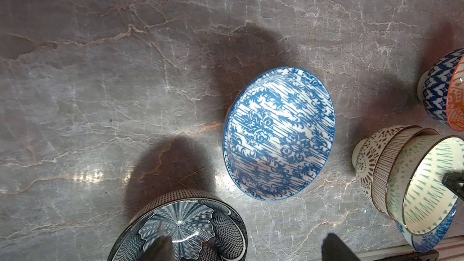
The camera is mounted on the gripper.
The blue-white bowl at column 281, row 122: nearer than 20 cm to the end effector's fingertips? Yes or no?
yes

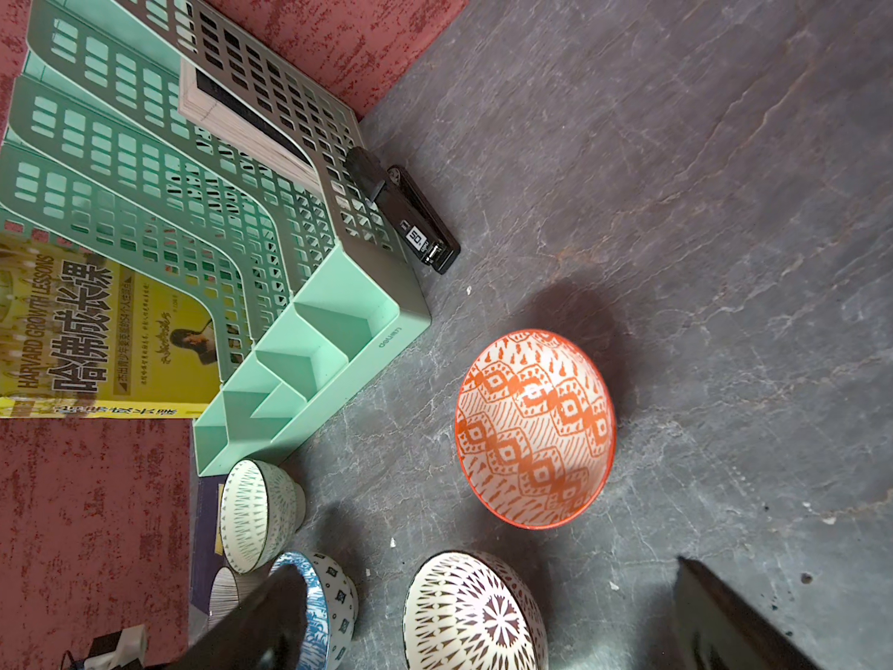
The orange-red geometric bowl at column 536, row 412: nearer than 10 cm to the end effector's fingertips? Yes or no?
no

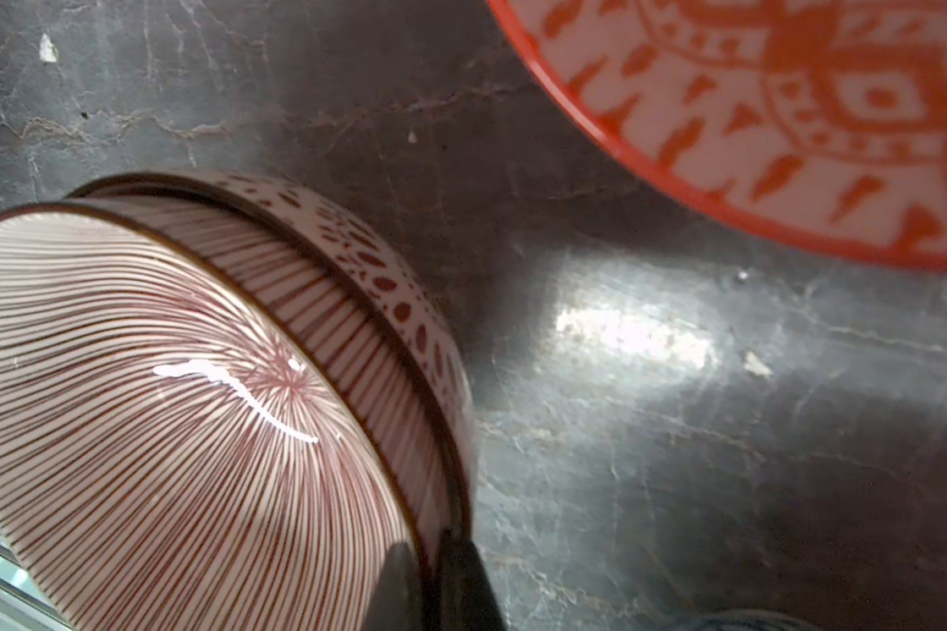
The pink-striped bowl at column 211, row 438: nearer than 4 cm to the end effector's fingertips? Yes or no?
no

